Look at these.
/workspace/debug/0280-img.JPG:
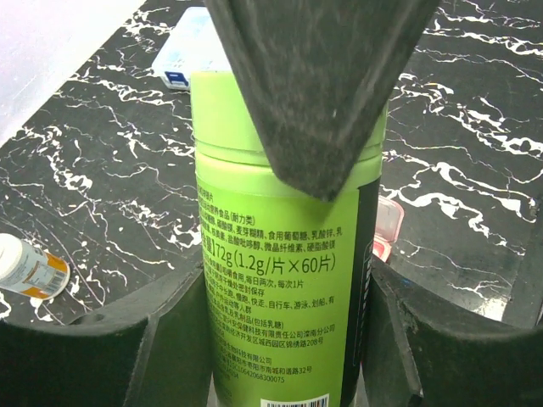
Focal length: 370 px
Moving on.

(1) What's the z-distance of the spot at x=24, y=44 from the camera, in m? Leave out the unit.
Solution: 0.570
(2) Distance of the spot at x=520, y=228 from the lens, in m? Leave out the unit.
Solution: 0.349
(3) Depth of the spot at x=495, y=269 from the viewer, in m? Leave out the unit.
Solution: 0.337
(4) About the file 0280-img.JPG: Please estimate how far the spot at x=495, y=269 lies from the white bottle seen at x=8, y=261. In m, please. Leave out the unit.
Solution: 0.475
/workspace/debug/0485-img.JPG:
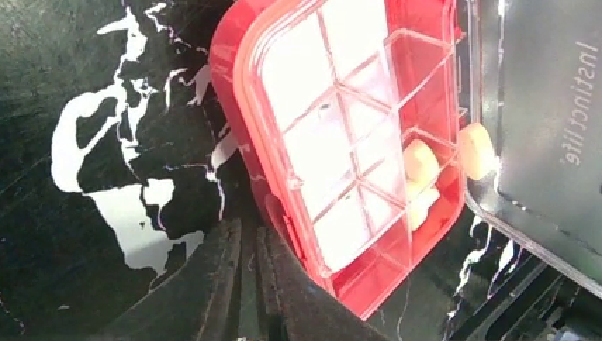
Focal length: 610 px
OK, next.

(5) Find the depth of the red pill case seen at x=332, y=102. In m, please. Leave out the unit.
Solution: 0.151
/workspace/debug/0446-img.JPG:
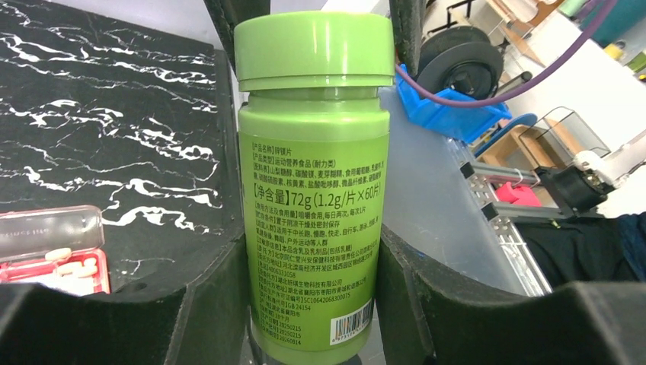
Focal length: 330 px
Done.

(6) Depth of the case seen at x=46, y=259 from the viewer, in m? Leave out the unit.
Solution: 0.297
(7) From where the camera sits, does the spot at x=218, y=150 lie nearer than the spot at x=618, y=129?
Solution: yes
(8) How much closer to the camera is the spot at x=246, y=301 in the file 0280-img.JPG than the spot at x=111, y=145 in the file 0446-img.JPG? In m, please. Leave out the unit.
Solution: 0.320
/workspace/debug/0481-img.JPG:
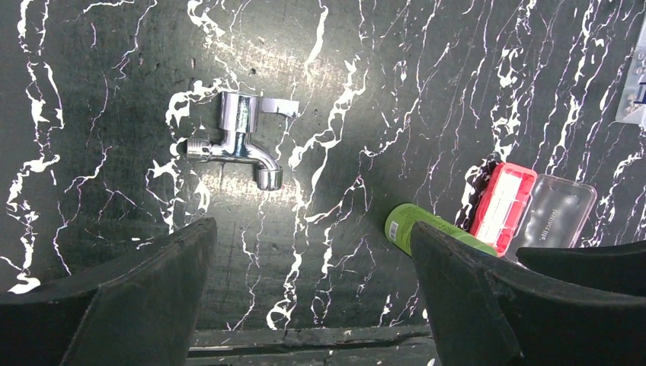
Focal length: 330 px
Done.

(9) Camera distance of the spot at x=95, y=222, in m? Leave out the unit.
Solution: 0.260
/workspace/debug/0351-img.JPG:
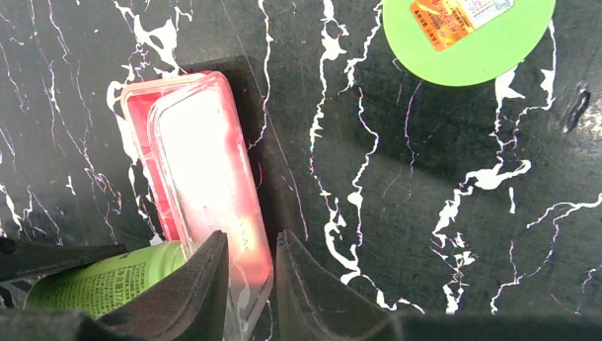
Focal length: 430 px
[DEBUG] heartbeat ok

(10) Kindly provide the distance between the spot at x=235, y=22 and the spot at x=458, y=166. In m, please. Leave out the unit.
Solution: 0.114
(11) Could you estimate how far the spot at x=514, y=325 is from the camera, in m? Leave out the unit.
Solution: 0.035
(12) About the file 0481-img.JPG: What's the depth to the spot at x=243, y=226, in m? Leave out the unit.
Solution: 0.305
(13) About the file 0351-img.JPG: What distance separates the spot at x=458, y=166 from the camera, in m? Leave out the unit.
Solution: 0.179
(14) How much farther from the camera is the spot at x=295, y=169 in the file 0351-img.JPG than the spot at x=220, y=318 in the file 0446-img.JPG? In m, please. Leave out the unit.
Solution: 0.119
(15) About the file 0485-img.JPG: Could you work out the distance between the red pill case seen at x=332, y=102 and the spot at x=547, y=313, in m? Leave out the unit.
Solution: 0.312
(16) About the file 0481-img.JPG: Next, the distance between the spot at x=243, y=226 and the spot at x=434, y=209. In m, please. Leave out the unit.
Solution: 0.219
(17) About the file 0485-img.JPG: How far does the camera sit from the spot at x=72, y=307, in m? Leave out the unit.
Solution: 0.126
